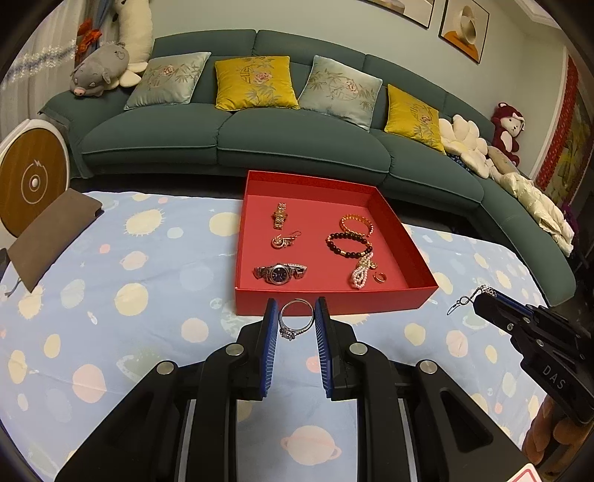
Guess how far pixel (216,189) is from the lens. 105.2 centimetres
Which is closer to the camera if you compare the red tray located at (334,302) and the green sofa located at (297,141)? The red tray
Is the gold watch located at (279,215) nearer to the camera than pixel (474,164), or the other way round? The gold watch located at (279,215)
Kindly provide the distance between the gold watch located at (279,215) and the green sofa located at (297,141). 55.5 centimetres
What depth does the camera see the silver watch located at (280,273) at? 26.2 centimetres
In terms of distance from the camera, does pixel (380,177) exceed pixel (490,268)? Yes
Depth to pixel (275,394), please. 17.6 centimetres
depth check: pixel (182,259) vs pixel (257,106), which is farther Pixel (257,106)
